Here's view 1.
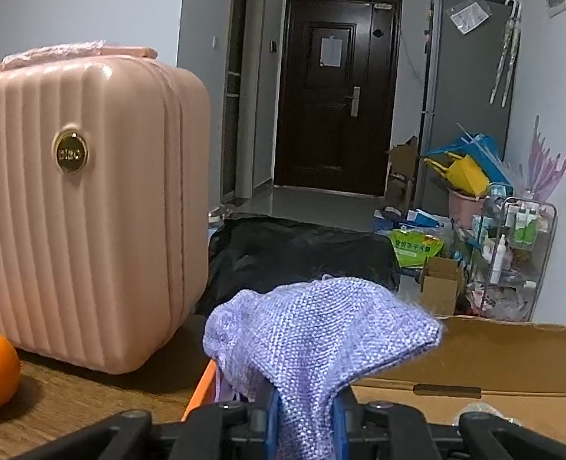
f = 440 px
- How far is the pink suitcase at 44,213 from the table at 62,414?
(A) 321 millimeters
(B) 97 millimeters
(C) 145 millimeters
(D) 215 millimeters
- (C) 145 millimeters
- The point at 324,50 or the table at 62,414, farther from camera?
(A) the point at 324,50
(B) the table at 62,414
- (A) the point at 324,50
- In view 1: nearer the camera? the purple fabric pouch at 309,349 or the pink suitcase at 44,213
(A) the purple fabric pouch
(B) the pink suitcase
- (A) the purple fabric pouch
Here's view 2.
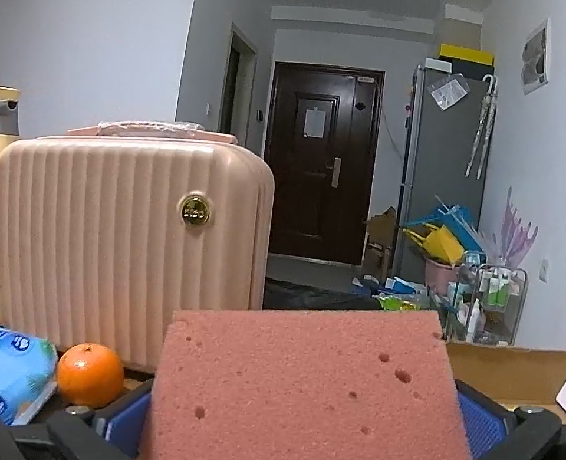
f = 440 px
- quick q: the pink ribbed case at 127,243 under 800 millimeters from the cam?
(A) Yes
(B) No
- (A) Yes
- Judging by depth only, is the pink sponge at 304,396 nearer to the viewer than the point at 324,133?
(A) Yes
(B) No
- (A) Yes
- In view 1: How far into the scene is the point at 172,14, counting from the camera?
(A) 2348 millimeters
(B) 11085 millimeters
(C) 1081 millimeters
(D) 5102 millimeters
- (A) 2348 millimeters
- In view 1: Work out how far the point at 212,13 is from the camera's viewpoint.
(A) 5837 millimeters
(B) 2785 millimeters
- (B) 2785 millimeters
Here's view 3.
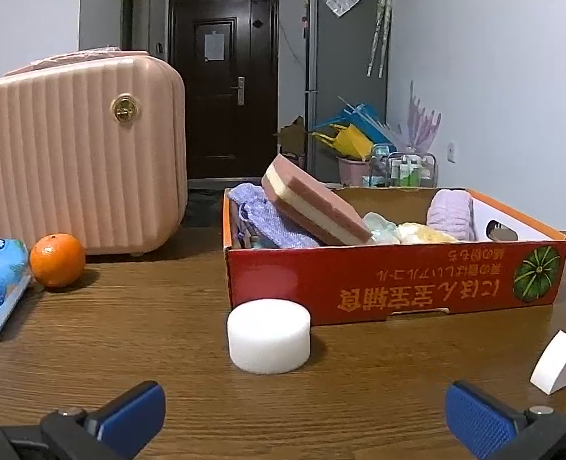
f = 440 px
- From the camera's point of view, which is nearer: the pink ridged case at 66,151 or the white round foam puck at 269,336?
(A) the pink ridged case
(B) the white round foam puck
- (B) the white round foam puck
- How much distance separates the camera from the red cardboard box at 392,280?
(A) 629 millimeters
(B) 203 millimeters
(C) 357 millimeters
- (C) 357 millimeters
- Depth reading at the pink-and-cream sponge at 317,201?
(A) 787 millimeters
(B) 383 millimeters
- (B) 383 millimeters
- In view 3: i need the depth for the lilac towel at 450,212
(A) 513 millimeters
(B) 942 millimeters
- (A) 513 millimeters
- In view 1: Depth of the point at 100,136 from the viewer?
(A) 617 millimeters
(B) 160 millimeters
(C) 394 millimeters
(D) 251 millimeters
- (D) 251 millimeters
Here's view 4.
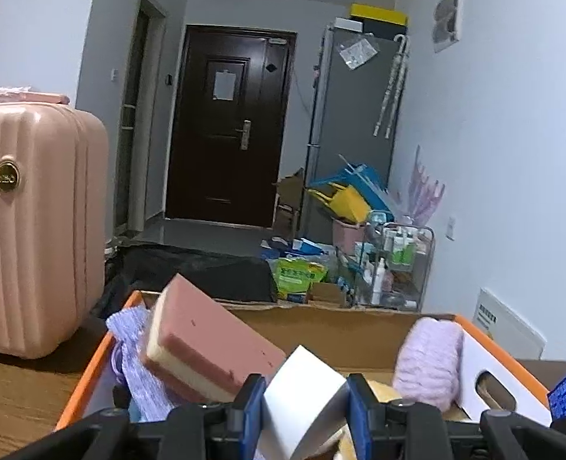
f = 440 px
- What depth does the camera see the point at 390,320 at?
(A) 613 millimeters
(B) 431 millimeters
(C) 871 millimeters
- (B) 431 millimeters
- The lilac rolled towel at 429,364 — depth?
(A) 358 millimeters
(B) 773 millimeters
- (A) 358 millimeters
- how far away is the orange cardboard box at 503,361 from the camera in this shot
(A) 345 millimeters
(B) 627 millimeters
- (A) 345 millimeters
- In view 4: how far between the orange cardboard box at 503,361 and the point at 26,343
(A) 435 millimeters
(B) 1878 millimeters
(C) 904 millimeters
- (A) 435 millimeters
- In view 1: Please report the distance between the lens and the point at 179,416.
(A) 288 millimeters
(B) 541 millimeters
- (A) 288 millimeters
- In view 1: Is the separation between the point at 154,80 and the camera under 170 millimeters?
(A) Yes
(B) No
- (B) No
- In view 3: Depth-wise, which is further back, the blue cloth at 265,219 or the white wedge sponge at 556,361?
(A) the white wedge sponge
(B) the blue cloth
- (B) the blue cloth
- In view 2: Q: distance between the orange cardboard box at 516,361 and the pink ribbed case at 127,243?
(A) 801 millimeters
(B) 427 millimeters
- (B) 427 millimeters
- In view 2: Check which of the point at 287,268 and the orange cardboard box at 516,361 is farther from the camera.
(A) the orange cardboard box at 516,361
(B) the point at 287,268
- (B) the point at 287,268
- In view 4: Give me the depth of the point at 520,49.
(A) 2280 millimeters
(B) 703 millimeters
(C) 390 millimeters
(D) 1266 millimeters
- (D) 1266 millimeters
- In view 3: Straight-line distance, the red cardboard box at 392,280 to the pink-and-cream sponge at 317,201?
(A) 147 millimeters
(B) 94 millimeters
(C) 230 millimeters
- (B) 94 millimeters
